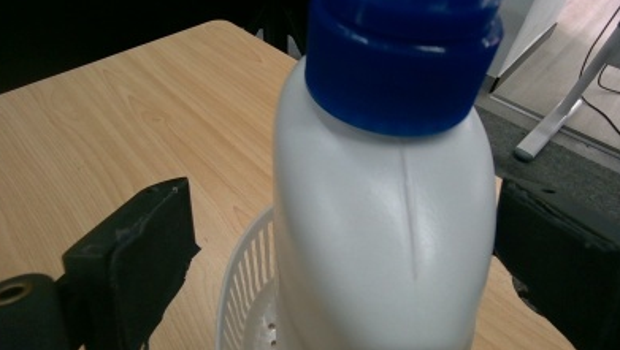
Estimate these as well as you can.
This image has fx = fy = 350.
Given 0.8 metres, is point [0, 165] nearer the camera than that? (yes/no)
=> Yes
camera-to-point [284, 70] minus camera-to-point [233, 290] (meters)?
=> 0.276 metres
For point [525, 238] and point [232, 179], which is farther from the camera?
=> Point [232, 179]
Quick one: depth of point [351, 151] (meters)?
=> 0.068 metres
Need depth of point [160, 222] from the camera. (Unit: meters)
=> 0.076 metres
